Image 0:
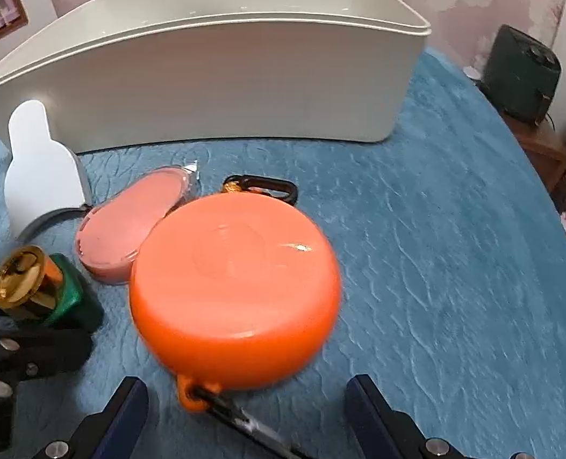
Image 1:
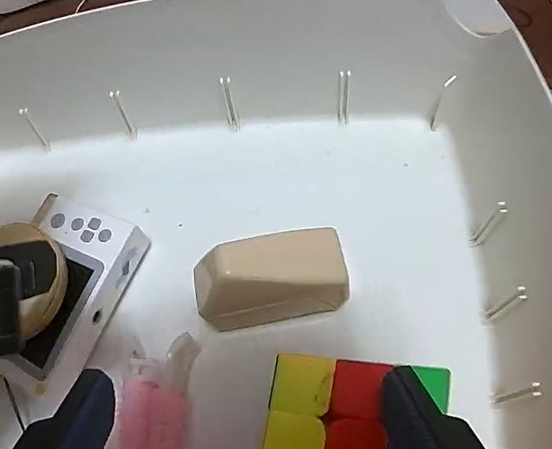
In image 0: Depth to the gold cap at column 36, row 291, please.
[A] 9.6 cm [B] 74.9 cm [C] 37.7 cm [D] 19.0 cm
[A] 9.6 cm
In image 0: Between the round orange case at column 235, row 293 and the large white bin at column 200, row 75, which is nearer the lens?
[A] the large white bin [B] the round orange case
[B] the round orange case
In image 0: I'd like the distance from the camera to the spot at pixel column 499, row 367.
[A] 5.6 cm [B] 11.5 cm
[B] 11.5 cm
